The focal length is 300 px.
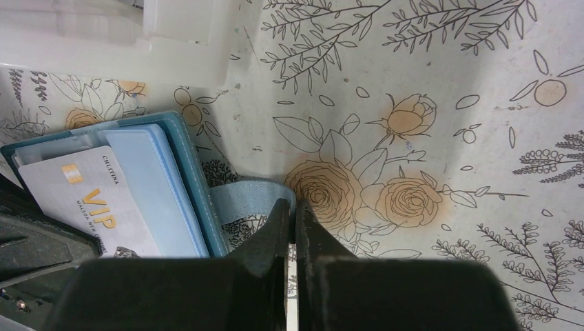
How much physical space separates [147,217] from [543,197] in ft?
0.632

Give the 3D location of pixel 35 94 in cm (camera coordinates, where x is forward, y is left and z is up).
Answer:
(18.2, 16.0, 4.6)

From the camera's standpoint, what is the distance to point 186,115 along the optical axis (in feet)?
0.506

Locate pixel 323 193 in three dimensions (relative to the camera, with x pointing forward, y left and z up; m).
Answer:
(0.147, -0.014, -0.012)

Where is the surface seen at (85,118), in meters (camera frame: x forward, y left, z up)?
(0.177, 0.126, 0.030)

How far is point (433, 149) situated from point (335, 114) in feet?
0.143

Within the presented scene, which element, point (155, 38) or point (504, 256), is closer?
point (155, 38)

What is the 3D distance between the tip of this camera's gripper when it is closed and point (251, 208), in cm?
2.6

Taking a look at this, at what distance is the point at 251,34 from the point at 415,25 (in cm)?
6.6

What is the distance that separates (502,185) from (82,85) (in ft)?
0.715

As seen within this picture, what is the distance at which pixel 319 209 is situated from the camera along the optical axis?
15.2cm

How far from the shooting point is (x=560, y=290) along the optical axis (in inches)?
5.11

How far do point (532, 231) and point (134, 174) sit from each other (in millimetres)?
189

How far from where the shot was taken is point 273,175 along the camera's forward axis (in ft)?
0.499

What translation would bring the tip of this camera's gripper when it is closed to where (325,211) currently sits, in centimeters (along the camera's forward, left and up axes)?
(0.2, -1.6, -0.3)

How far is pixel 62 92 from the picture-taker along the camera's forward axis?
0.175m

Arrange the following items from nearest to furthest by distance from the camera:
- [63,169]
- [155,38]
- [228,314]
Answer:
[228,314] → [155,38] → [63,169]

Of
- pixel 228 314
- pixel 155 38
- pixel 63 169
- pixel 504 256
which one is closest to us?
pixel 228 314

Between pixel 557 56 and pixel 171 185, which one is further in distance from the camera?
pixel 171 185

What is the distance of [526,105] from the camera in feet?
0.351

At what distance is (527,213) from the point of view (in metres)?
0.121

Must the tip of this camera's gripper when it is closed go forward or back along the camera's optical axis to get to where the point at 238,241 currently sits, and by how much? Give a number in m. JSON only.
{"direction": "forward", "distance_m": 0.026}

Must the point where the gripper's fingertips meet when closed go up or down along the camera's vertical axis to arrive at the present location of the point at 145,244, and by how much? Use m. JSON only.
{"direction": "down", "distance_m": 0.029}

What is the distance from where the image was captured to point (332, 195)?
0.146 meters

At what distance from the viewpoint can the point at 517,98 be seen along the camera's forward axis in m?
0.107

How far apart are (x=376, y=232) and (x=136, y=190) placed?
0.131 m

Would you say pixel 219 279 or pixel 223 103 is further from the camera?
pixel 223 103
